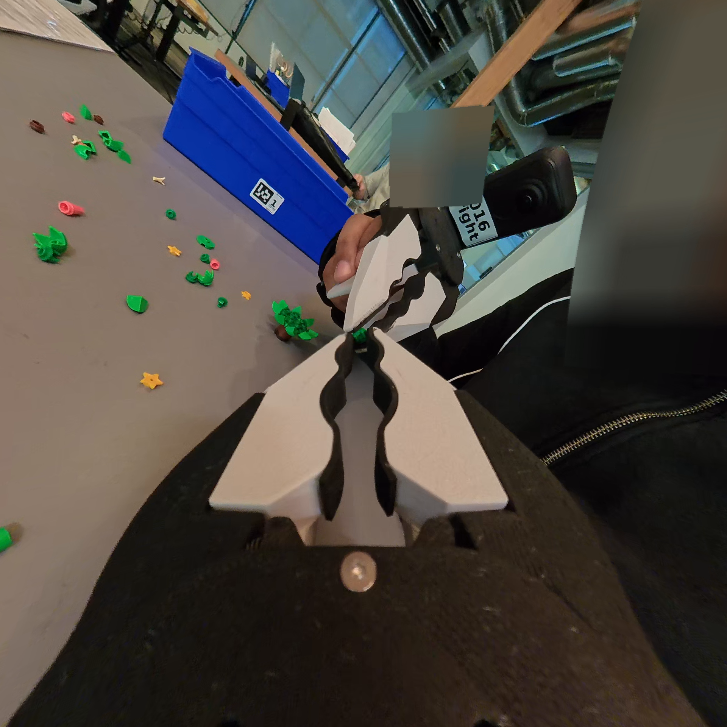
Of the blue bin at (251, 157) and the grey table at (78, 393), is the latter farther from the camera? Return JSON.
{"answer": false}

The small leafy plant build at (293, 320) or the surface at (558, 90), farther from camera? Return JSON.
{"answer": "surface at (558, 90)"}

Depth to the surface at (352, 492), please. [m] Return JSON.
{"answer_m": 0.22}

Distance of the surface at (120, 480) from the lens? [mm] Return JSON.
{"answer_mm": 126}

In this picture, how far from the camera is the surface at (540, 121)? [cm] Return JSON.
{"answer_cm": 310}

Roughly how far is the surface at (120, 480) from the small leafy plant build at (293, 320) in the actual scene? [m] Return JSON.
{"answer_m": 0.18}

